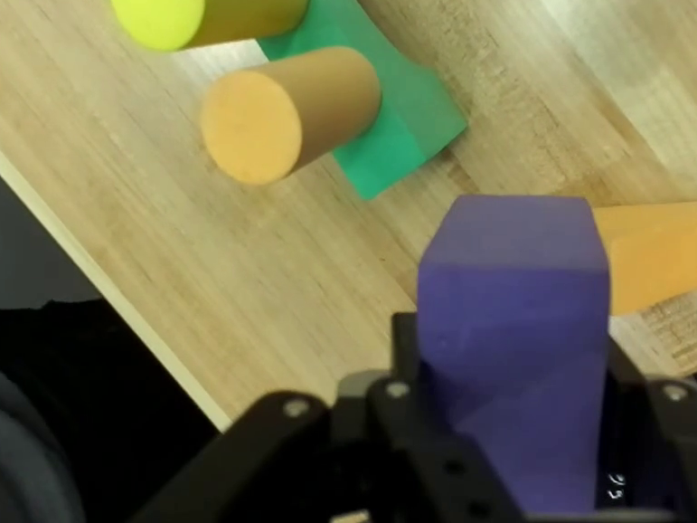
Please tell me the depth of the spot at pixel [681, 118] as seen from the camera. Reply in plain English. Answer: The image puts the spot at pixel [681, 118] at a depth of 0.305 metres.
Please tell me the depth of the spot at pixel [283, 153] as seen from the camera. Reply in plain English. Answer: Measured from the camera, the spot at pixel [283, 153] is 0.221 metres away.
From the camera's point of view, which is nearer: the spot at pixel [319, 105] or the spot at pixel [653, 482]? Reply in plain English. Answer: Comparing the spot at pixel [319, 105] with the spot at pixel [653, 482], the nearer to the camera is the spot at pixel [653, 482].
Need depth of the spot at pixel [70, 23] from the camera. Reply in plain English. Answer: The spot at pixel [70, 23] appears at a camera distance of 0.427 metres.
